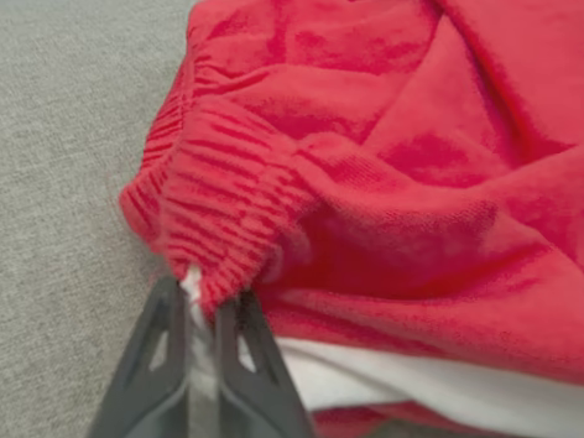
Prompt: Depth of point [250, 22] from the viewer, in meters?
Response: roughly 0.201 meters

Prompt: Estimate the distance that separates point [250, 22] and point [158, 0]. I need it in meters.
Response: roughly 0.116 meters

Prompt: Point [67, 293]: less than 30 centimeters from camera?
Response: yes

